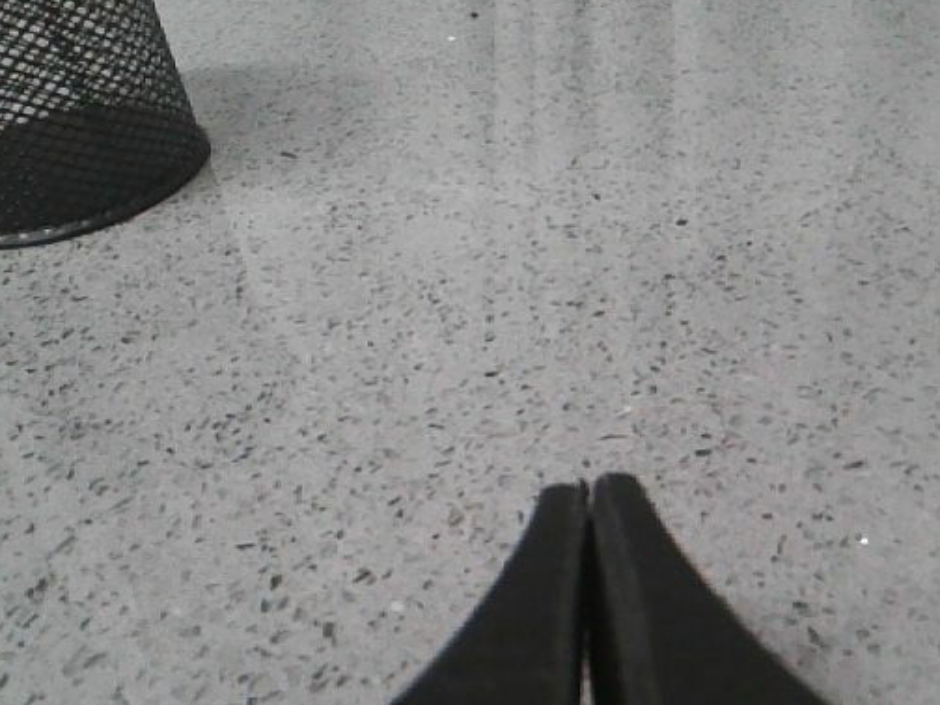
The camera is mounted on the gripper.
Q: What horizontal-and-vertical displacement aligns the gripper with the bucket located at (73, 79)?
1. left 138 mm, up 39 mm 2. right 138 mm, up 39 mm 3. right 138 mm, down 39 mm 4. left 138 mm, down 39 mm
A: 1
